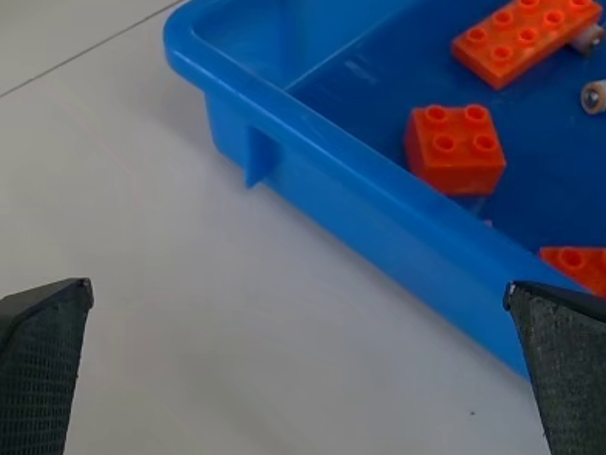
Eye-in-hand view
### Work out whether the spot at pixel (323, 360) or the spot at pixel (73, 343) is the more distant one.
the spot at pixel (323, 360)

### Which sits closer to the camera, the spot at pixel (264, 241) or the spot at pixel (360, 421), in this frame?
the spot at pixel (360, 421)

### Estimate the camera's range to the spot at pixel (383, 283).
~8.6 in

